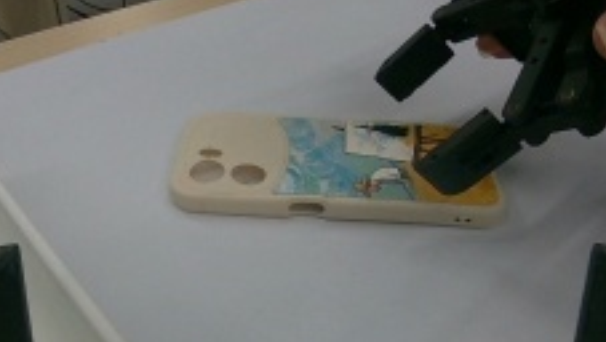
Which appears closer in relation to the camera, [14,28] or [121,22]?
[121,22]

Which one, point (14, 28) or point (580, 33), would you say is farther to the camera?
point (14, 28)

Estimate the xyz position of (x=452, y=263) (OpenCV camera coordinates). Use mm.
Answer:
(69, 43, 274)

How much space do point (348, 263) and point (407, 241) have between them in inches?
1.36

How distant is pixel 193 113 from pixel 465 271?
0.192 meters

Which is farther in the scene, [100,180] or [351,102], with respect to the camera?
[351,102]

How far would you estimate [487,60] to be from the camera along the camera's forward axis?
1.483 feet

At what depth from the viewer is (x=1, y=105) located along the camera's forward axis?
0.359 m

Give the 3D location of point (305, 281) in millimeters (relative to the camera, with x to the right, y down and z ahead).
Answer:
(1, 50, 256)

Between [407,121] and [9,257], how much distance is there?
1.036 ft

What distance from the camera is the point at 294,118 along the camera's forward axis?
34.1 centimetres

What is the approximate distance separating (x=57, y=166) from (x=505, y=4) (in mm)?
244

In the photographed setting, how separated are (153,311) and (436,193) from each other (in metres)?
0.149

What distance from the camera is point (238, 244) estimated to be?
272 mm

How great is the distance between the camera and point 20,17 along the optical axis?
6.056ft

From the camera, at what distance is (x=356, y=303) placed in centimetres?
24.8

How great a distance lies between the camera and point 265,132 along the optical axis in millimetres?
328

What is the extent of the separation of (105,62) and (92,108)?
66 millimetres

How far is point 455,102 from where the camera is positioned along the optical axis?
39.9cm

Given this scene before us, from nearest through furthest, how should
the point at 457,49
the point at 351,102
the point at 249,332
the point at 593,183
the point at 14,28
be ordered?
1. the point at 249,332
2. the point at 593,183
3. the point at 351,102
4. the point at 457,49
5. the point at 14,28

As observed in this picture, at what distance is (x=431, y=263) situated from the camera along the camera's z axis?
27.3cm

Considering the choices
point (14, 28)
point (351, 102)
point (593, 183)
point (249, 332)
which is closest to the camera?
point (249, 332)

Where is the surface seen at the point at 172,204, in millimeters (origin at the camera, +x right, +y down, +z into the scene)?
(-67, 17, 293)
